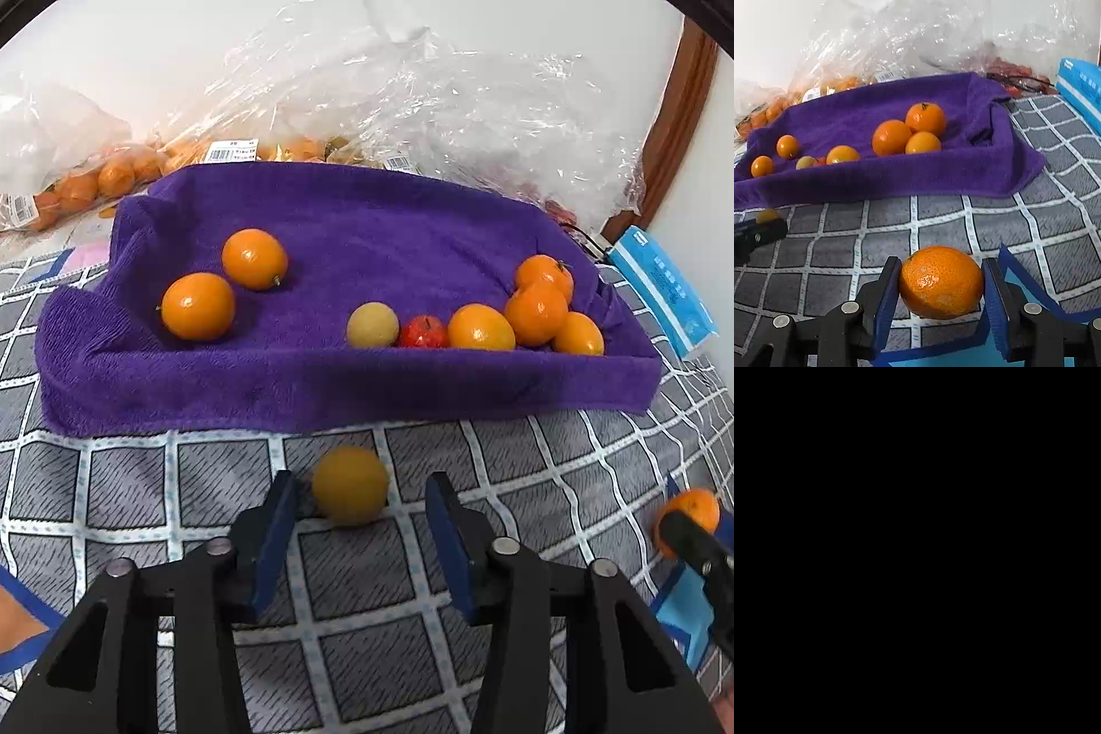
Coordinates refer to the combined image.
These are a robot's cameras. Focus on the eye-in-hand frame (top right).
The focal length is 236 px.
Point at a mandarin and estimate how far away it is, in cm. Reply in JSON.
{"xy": [941, 282], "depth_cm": 9.8}
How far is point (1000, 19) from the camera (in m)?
0.360
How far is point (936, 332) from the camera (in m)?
0.122
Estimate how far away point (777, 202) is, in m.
0.203
